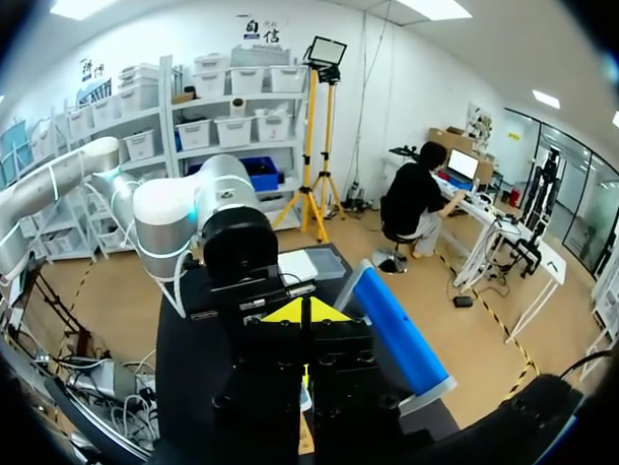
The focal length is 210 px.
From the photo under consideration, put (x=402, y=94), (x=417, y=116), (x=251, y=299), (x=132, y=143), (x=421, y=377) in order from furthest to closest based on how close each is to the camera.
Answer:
1. (x=417, y=116)
2. (x=402, y=94)
3. (x=132, y=143)
4. (x=421, y=377)
5. (x=251, y=299)

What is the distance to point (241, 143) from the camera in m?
1.537

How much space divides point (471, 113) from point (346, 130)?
9.119 feet

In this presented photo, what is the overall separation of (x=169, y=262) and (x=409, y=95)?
3160 millimetres

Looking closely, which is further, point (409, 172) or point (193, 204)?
point (409, 172)

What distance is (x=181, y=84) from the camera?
1430 mm

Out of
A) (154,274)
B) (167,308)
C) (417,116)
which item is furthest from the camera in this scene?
(417,116)

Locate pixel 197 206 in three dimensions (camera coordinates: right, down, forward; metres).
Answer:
(-0.163, -0.036, 0.280)

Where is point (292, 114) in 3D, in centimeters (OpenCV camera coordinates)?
(-16.7, -118.3, 191.4)

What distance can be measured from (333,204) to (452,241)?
1.520 m

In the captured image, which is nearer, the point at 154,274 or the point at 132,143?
the point at 154,274

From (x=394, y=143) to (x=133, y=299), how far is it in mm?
3488

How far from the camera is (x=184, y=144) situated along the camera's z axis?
1.429 m

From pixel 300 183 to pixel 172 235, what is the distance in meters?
1.807

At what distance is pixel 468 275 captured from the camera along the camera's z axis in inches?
61.30

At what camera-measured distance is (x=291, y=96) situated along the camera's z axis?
146.8 centimetres

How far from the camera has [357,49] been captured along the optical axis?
1742mm

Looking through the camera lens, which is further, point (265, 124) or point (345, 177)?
point (345, 177)

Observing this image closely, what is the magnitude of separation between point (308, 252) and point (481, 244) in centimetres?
146.5

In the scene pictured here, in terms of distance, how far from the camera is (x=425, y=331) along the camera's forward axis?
4.281 ft

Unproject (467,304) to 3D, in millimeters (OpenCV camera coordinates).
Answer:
(1357, 636, 1403)

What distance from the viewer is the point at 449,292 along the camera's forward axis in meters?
1.588

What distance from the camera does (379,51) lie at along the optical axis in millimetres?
1804
